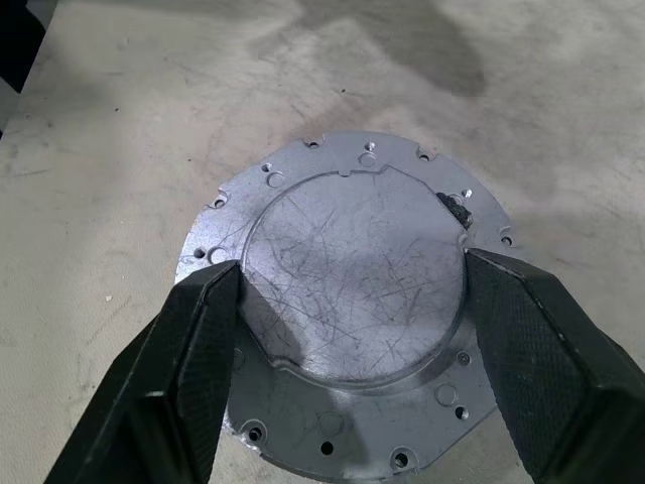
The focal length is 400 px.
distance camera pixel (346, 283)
Its depth is about 3.9 inches.
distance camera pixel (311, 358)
Its depth is about 3.7 inches.
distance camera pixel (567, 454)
Its depth is about 2.4 inches.
